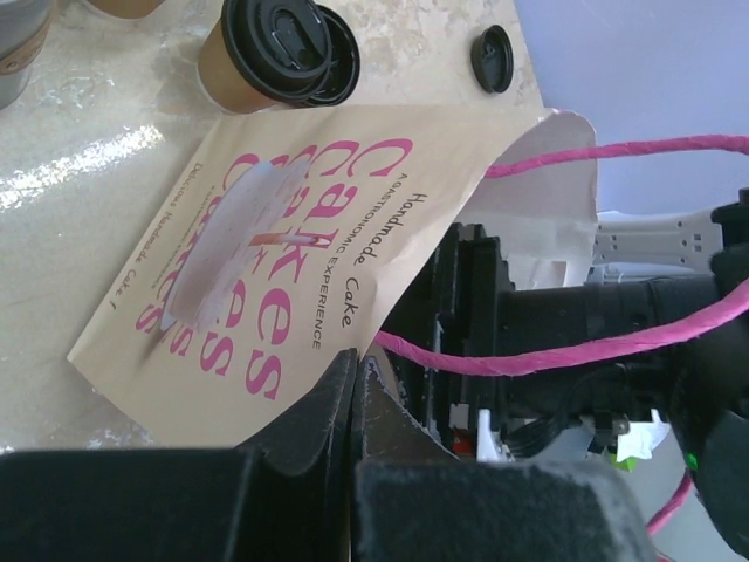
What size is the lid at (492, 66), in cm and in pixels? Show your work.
Real span ≈ 9.0 cm
Opposite edges: (492, 26), (492, 91)
Span in pixels = 91 - 26 = 65 px
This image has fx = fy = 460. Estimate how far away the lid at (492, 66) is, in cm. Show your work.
Depth = focal length × real span / span in pixels = 460 × 9.0 / 65 = 63.7 cm
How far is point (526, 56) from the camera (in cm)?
75.5
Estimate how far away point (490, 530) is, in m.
0.030
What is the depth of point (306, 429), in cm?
8.4
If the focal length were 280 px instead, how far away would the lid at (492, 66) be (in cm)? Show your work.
Depth = focal length × real span / span in pixels = 280 × 9.0 / 65 = 38.8 cm
